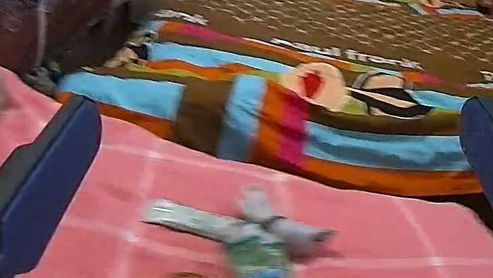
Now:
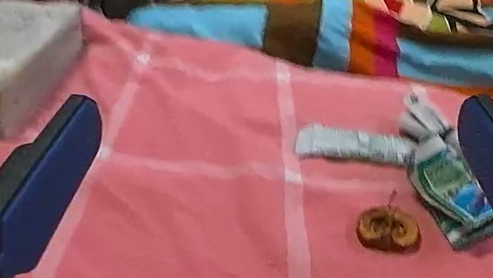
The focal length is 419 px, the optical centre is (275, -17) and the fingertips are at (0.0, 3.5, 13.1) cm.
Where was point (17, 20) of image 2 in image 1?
out of view
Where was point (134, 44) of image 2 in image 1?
[39, 111]
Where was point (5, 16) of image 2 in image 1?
out of view
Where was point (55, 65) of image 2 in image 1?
out of view
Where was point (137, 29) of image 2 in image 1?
[50, 97]
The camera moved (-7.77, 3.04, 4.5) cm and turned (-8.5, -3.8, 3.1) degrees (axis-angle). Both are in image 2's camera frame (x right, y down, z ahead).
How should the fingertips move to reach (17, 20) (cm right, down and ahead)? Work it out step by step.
Match in image 1: out of view, so can't triangulate
Depth ≈ 26.6 cm
Right of the camera ≈ -19.0 cm
Down from the camera ≈ 2.7 cm
Offset = (right, down, depth) − fingertips = (-19.0, 2.7, 26.6) − (0.0, 3.5, 13.1) = (-19.0, -0.8, 13.5) cm
Would closing now pinch that exact spot? no
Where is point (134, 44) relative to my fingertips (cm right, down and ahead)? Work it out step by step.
Match in image 1: (39, 111)
Lens distortion: too large to triangulate
Depth ≈ 30.0 cm
Right of the camera ≈ -10.6 cm
Down from the camera ≈ 4.6 cm
Offset = (right, down, depth) − fingertips = (-10.6, 4.6, 30.0) − (0.0, 3.5, 13.1) = (-10.6, 1.1, 16.9) cm
Would closing now pinch that exact spot? no
